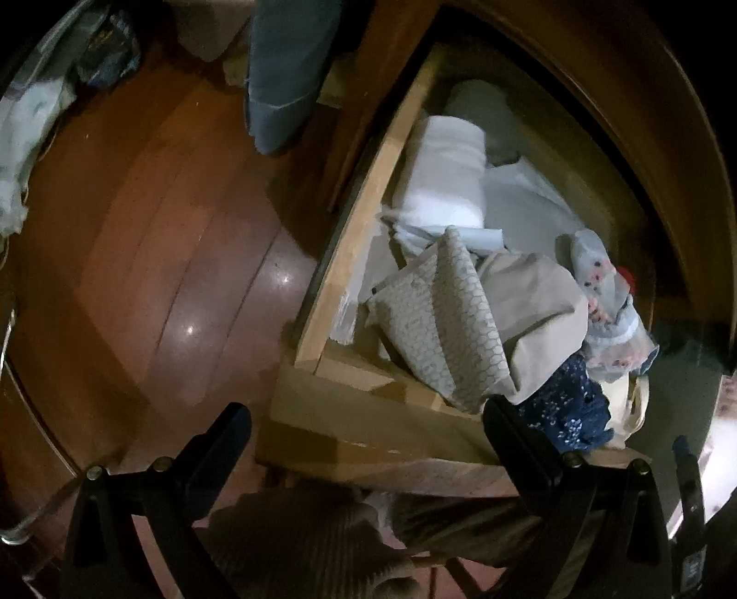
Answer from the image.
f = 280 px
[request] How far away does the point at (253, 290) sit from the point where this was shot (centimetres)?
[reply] Maybe 42.4 centimetres.
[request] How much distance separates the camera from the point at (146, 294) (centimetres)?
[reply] Its depth is about 37.6 centimetres.
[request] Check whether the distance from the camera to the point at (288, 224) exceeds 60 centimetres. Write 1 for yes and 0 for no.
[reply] 0
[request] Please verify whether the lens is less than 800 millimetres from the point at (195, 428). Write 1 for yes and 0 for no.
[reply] 1
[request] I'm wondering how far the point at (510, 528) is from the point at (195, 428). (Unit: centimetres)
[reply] That's roughly 50.1 centimetres.
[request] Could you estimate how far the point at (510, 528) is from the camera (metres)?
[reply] Its depth is about 0.214 metres.
